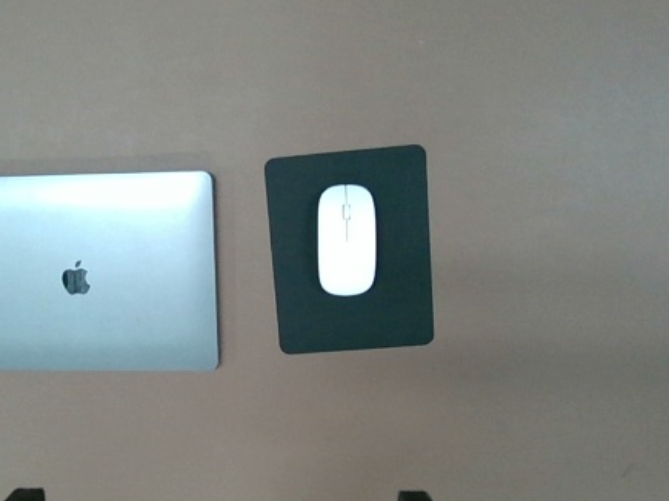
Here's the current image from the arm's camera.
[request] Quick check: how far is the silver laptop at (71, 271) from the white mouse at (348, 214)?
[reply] approx. 29.9 cm
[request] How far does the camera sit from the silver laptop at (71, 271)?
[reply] approx. 64.0 cm
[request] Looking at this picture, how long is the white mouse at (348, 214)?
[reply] approx. 11.2 cm
